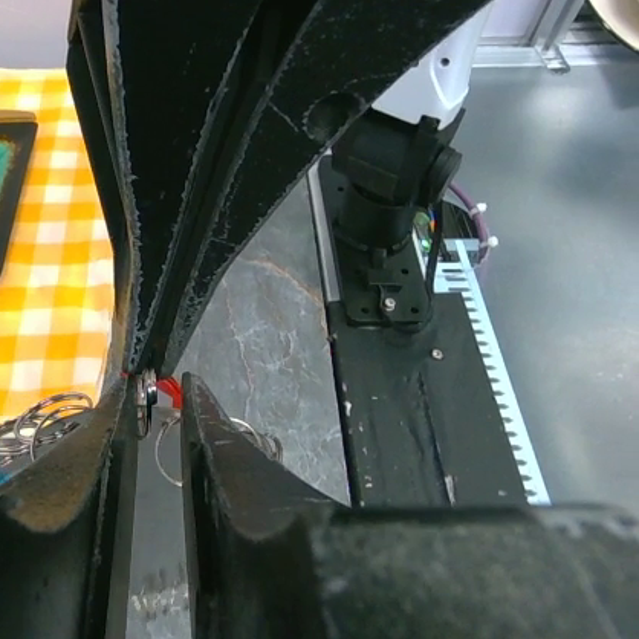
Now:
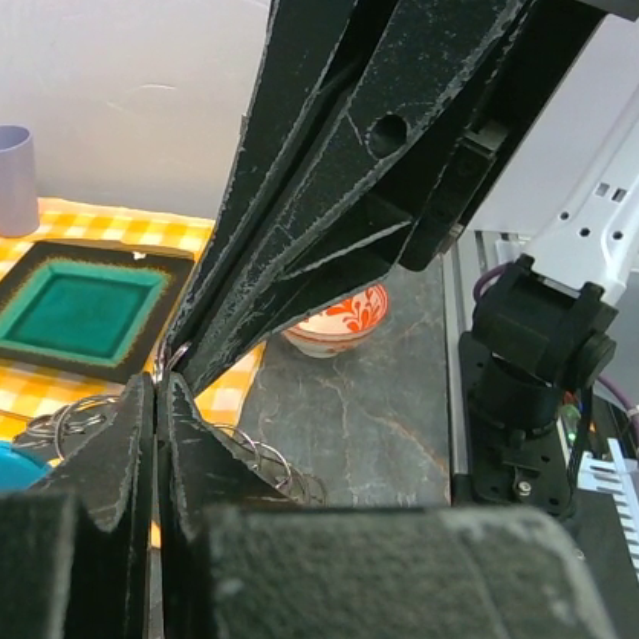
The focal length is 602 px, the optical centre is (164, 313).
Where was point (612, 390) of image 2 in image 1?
[456, 193]
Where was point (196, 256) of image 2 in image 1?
[38, 117]
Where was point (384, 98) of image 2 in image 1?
moved
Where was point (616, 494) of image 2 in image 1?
[464, 291]
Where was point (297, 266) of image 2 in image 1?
moved
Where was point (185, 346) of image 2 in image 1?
moved
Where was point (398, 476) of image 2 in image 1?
[278, 315]
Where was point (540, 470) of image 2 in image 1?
[401, 283]
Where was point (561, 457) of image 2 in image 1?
[418, 267]
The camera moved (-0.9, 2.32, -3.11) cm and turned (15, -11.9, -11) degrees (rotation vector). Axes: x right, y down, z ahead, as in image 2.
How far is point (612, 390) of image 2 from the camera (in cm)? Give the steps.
In image 1: (456, 193)
Lens distortion: too large to triangulate
Estimated depth ~ 52.2 cm
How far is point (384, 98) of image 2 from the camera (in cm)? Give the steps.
In image 1: it moved, so can't triangulate
Estimated depth ~ 12.3 cm
